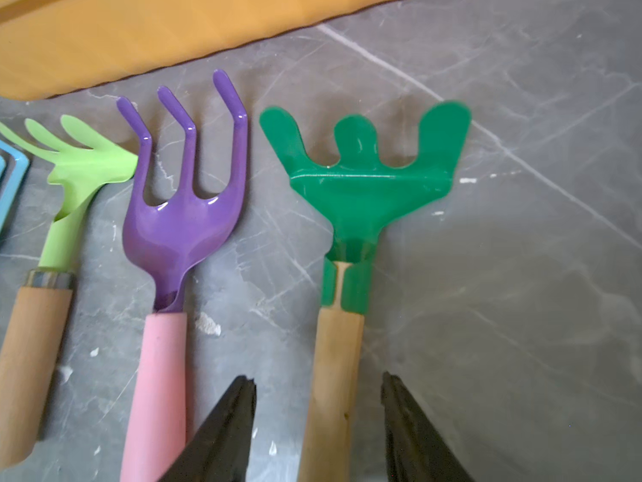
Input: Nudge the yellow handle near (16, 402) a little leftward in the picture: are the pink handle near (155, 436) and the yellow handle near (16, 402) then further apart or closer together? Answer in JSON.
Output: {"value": "further apart"}
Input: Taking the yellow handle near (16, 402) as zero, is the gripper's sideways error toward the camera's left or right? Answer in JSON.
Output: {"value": "right"}
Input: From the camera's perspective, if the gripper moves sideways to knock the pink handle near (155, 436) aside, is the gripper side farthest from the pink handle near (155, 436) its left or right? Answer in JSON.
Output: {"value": "right"}
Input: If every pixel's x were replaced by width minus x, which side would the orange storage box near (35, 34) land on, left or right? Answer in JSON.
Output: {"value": "right"}
